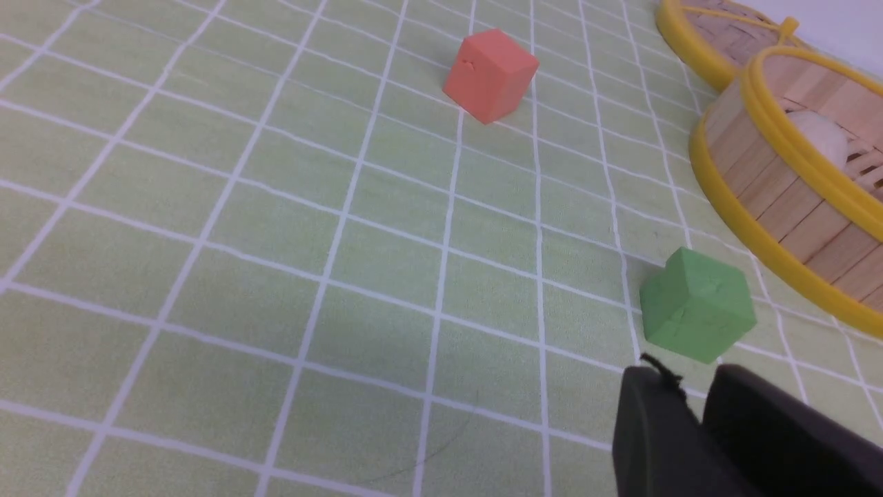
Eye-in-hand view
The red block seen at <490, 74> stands 36 millimeters high.
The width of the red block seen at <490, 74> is 47 millimeters.
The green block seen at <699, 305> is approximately 53 millimeters in width.
